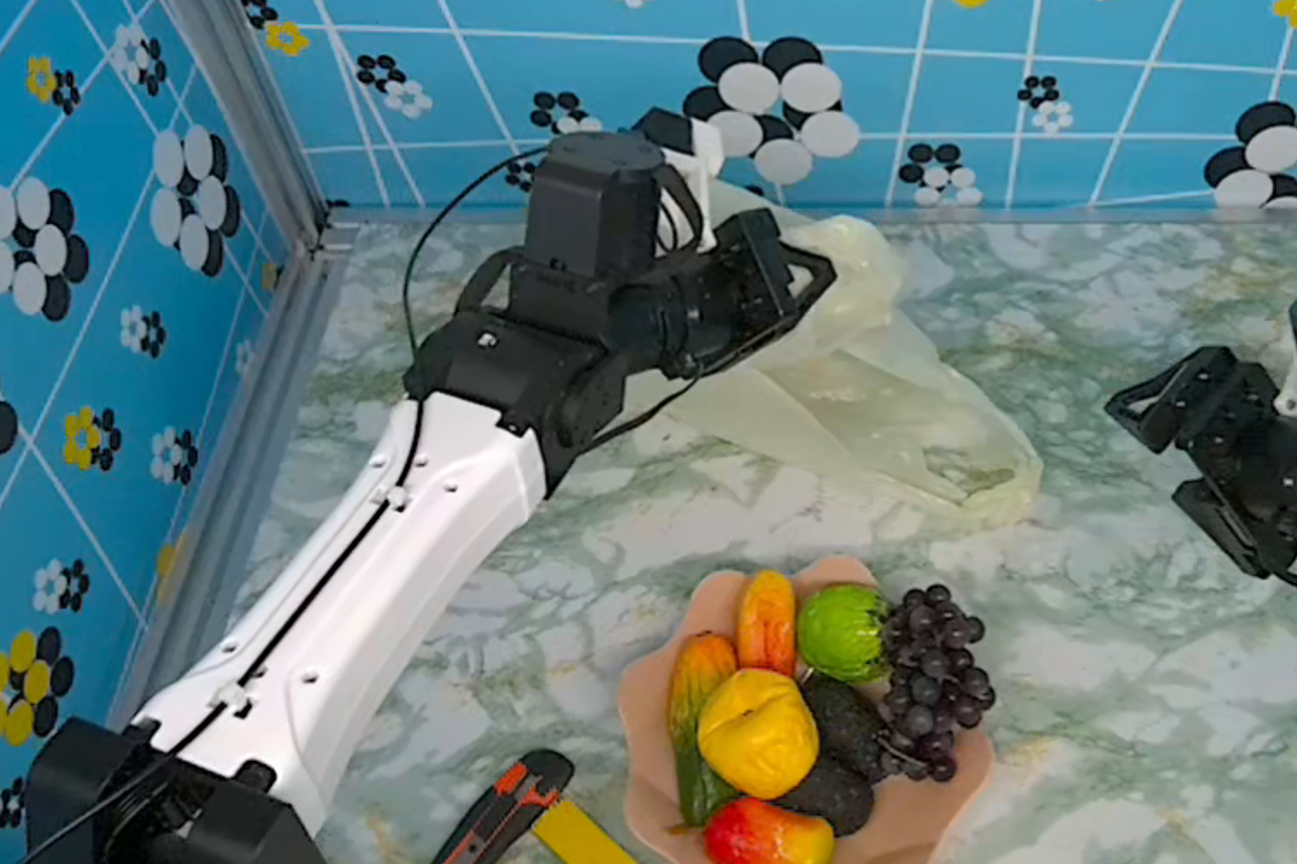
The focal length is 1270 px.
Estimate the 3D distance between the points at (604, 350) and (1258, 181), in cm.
83.9
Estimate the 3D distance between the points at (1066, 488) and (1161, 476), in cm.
8.0
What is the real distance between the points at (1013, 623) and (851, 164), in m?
0.48
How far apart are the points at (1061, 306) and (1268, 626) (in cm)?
34.3
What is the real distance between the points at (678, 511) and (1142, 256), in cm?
50.0
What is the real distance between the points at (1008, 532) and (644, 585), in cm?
29.0
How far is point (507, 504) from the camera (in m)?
0.55
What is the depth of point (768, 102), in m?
1.18
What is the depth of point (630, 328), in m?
0.64
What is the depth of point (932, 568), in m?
0.99
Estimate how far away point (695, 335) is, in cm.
67.3
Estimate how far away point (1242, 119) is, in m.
1.19
